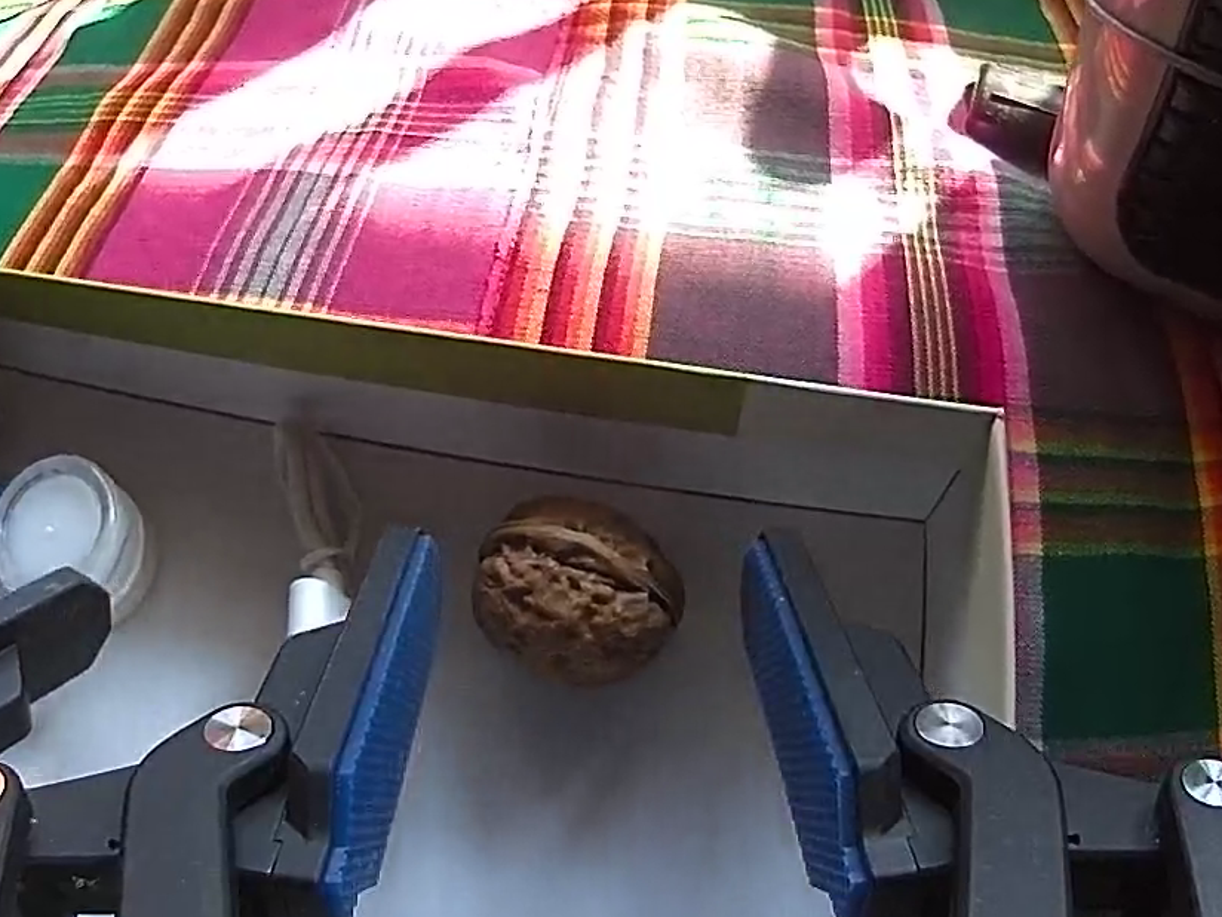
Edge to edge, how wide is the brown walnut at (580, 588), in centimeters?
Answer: approx. 2.9 centimeters
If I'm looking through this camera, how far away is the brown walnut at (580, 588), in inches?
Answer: approx. 4.7 inches
